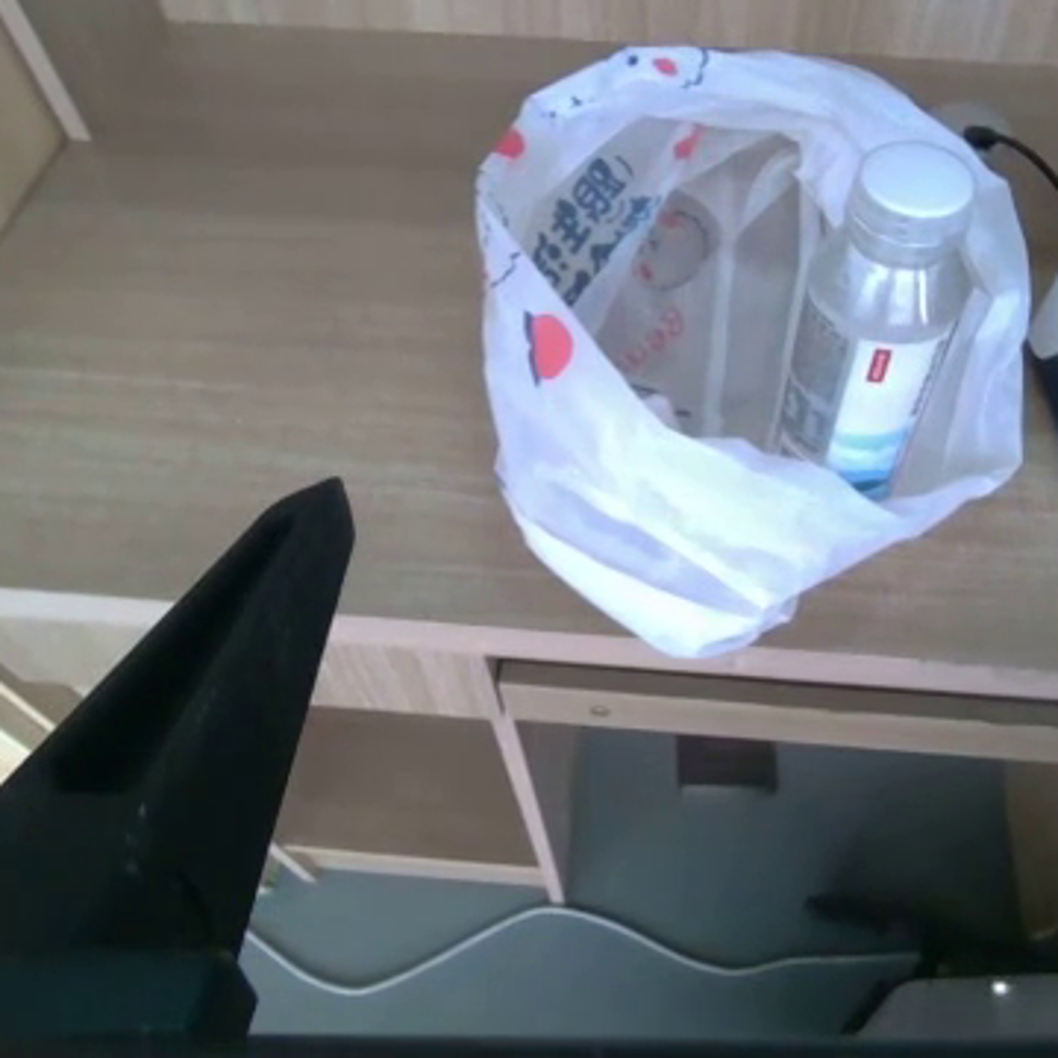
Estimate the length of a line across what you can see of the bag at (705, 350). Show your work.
Real span: about 25.8 cm
Opposite edges: (487, 362), (1024, 333)
Span in the image = sqrt((1024 - 487)^2 + (362 - 333)^2) = 538 px
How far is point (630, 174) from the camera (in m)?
0.534
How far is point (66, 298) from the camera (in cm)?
54.4
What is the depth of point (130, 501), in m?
0.469
